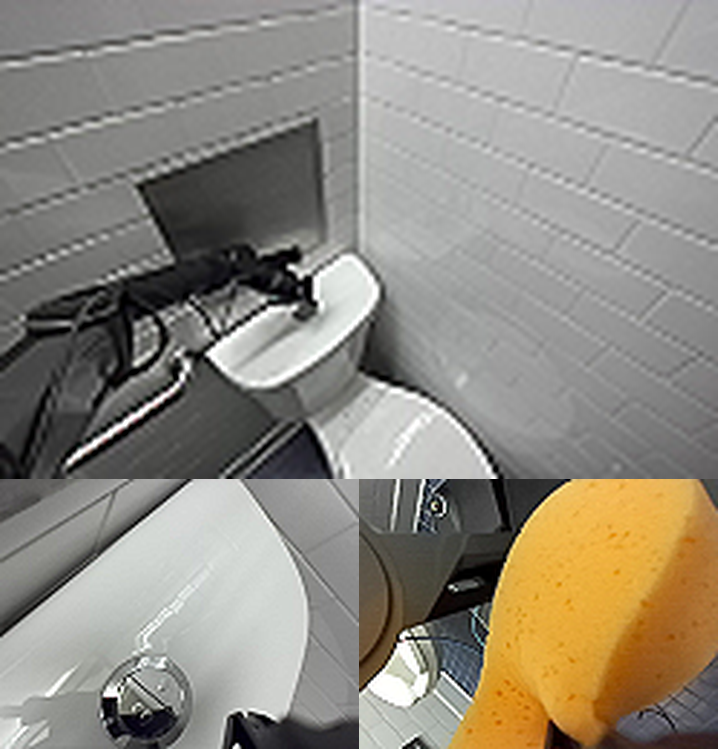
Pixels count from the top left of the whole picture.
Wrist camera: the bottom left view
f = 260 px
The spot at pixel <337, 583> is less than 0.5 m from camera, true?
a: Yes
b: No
a
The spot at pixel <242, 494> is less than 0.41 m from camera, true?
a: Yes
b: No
a
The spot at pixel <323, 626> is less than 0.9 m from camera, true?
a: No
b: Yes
b
